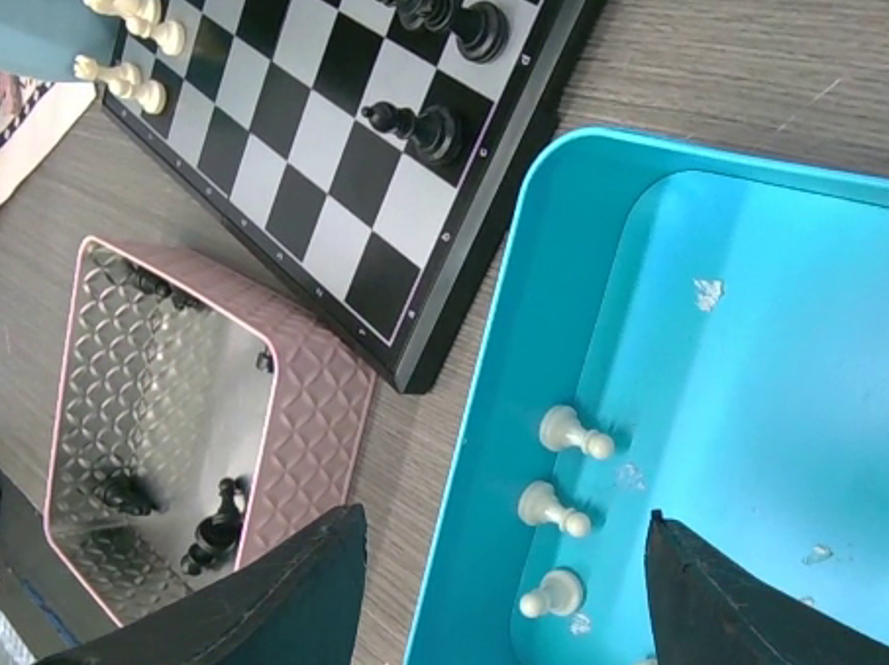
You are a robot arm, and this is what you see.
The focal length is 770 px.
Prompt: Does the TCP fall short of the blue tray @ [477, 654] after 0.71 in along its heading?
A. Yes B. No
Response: A.

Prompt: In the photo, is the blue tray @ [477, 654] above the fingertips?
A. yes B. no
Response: B.

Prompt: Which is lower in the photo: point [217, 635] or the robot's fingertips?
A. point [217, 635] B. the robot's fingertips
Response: A.

